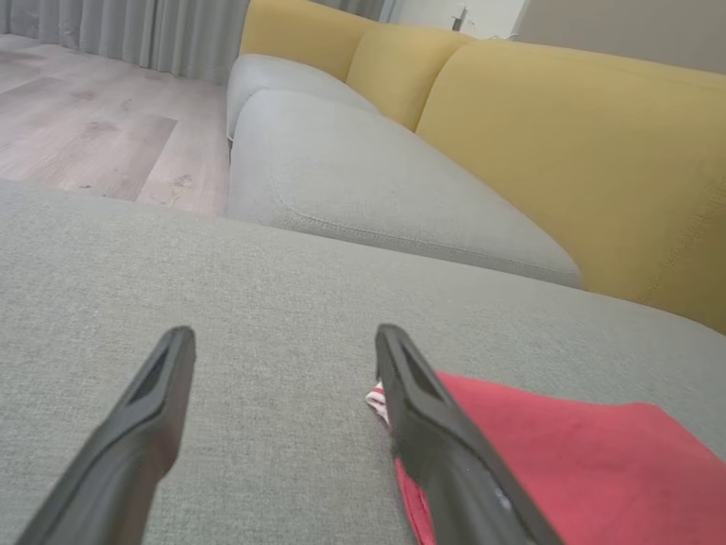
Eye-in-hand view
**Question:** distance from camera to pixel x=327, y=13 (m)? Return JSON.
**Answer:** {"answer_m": 2.651}

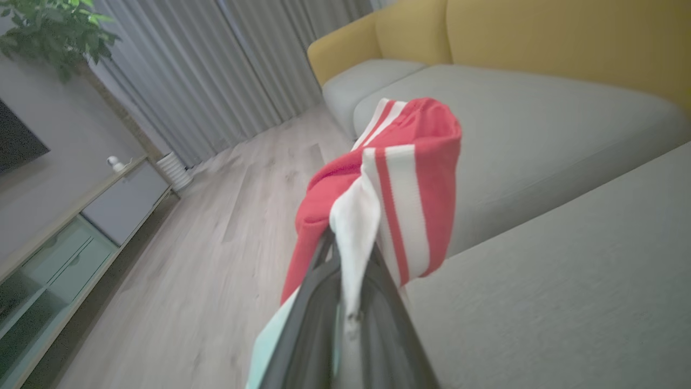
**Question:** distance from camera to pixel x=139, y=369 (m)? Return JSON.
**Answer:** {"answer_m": 1.023}

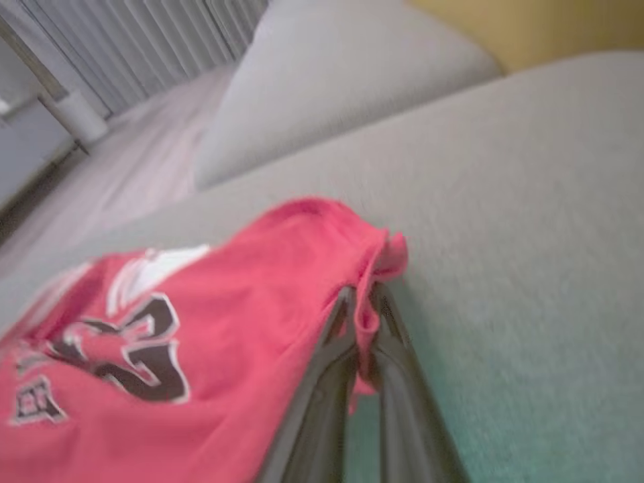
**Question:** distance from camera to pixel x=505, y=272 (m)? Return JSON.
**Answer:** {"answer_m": 0.168}

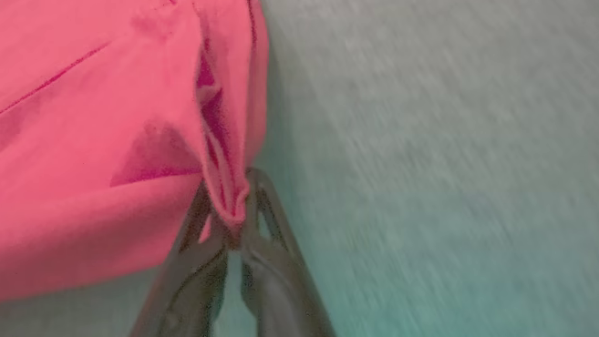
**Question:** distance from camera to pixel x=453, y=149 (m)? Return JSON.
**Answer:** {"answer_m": 0.140}

